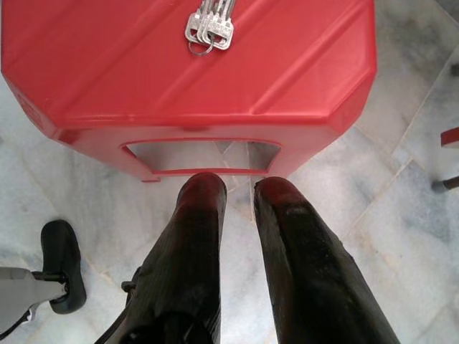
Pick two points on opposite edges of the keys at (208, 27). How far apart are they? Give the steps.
Physical size ≈ 3.2 cm
Edge pixels: (186, 27), (233, 27)
Size in the image = 233 - 186 = 47 px
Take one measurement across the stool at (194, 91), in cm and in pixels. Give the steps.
Physical size ≈ 25.0 cm
Edge pixels: (11, 91), (369, 91)
Size in the image = 369 - 11 = 358 px
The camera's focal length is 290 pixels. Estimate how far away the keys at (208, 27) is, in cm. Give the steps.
Distance = focal length × physical size / size in the image = 290 × 3.2 / 47 = 19.7 cm
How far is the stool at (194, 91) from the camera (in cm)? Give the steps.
Distance = focal length × physical size / size in the image = 290 × 25.0 / 358 = 20.3 cm
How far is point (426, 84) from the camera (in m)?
0.646
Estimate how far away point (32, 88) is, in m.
0.195
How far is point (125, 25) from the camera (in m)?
0.196
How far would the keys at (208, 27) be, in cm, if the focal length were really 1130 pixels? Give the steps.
Distance = focal length × physical size / size in the image = 1130 × 3.2 / 47 = 76.9 cm
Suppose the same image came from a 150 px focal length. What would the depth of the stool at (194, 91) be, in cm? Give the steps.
Distance = focal length × physical size / size in the image = 150 × 25.0 / 358 = 10.5 cm
